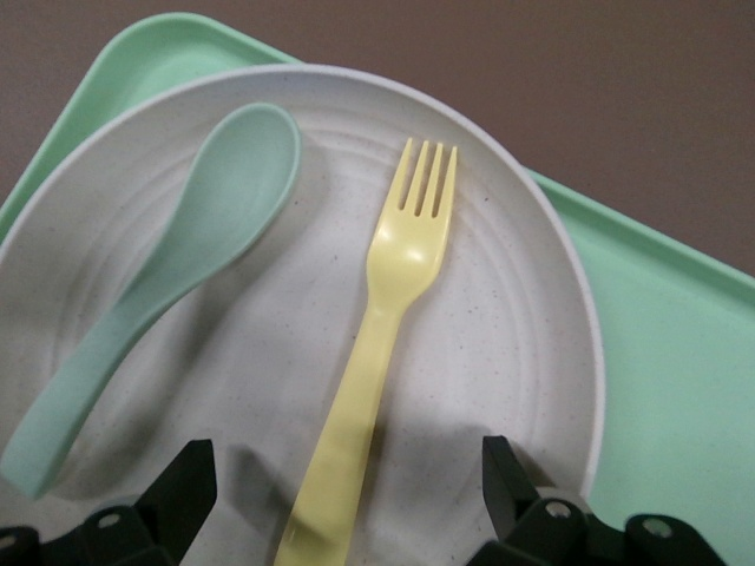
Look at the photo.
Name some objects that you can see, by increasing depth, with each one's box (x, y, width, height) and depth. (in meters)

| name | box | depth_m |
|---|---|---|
| white speckled plate | [0, 65, 604, 500] | 0.150 |
| yellow plastic fork | [275, 139, 182, 427] | 0.152 |
| light green tray | [0, 14, 755, 550] | 0.156 |
| green plastic spoon | [0, 104, 301, 395] | 0.156 |

